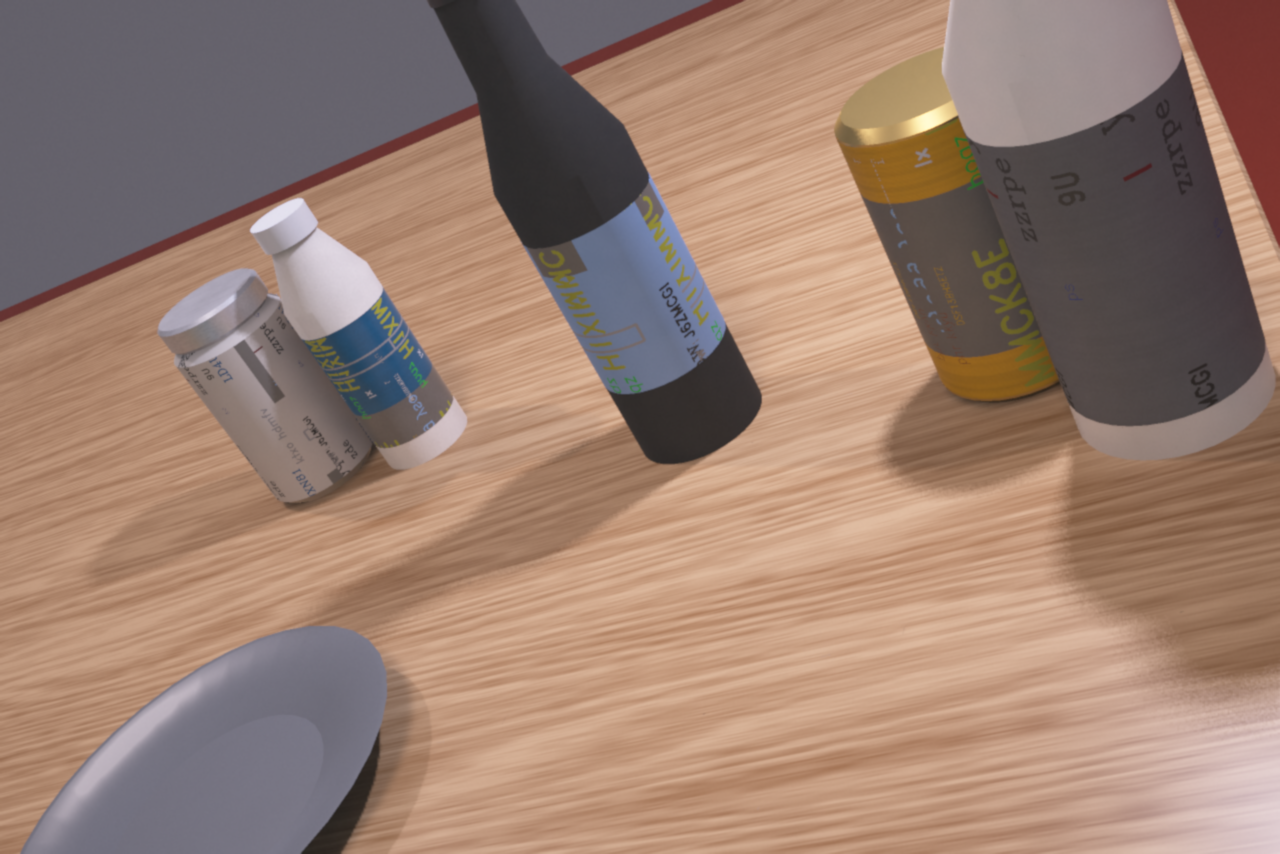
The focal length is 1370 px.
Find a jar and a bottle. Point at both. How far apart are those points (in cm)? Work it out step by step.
Jar: at (265, 387), depth ≈ 70.6 cm
Bottle: at (359, 339), depth ≈ 68.4 cm
Gap across the image ≈ 5.8 cm
Depth gap = 70.6 - 68.4 = 2.2 cm
Total distance = √(gap across the image² + depth gap²) = √(5.8² + 2.2²) = 6.2 cm
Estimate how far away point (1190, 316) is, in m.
0.429
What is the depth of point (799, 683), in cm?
45.3
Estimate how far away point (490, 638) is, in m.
0.559
